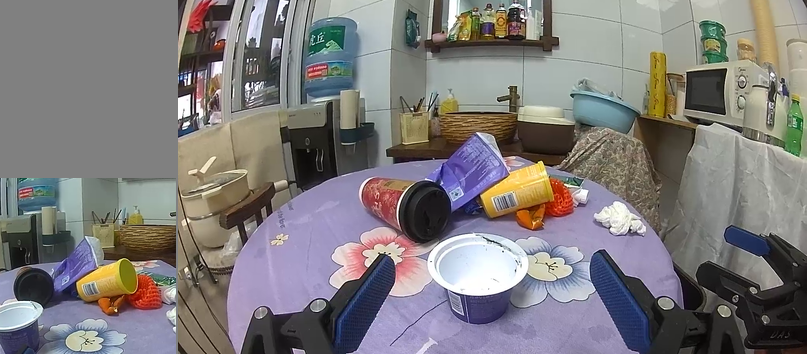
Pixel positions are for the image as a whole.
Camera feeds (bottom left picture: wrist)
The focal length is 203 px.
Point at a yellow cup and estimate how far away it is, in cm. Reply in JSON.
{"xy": [107, 281], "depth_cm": 38.6}
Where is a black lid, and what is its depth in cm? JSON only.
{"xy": [33, 286], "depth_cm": 39.9}
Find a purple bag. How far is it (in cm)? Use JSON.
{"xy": [80, 266], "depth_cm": 44.2}
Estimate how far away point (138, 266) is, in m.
0.660
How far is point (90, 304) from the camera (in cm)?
44.4
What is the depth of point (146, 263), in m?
0.700
